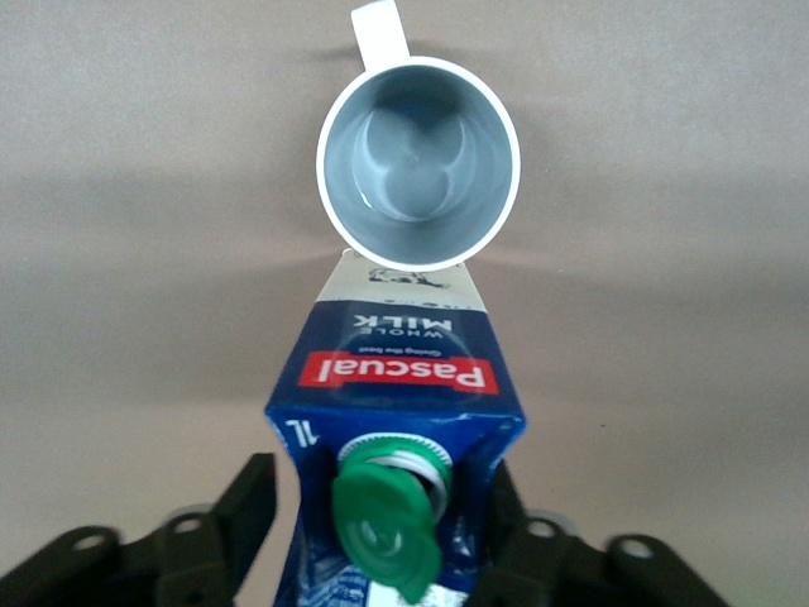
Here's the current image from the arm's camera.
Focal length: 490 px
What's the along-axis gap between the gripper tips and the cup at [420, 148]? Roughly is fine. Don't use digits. Thirteen centimetres.
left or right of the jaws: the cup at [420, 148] Right.
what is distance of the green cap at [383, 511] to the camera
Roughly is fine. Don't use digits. Twelve centimetres.
